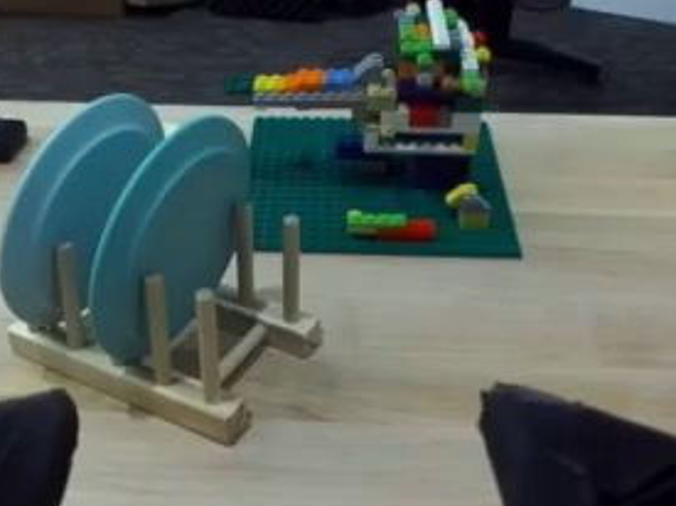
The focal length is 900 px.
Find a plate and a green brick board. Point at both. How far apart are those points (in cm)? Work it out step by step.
Plate: at (97, 148), depth ≈ 37.5 cm
Green brick board: at (308, 185), depth ≈ 55.2 cm
Gap across the image ≈ 9.6 cm
Depth gap = 55.2 − 37.5 = 17.7 cm
Straight-line distance = √(gap across the image² + depth gap²) = √(9.6² + 17.7²) = 20.1 cm
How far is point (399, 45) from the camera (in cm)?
48.2
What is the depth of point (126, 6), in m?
3.18
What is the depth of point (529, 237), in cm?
51.2
